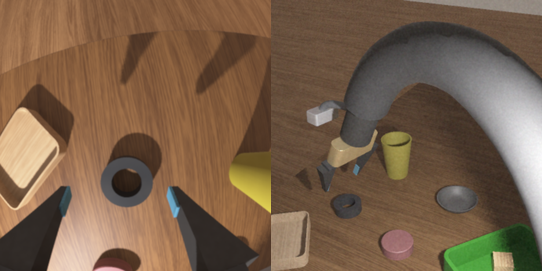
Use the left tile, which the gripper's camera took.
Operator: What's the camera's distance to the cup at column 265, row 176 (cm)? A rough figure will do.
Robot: 11 cm.
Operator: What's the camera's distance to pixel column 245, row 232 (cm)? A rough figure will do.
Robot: 19 cm.
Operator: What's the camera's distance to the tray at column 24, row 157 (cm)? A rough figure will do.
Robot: 18 cm.
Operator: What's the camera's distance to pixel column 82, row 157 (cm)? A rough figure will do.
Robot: 18 cm.
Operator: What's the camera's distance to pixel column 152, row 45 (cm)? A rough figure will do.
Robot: 19 cm.
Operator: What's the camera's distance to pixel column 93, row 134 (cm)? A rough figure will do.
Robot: 18 cm.
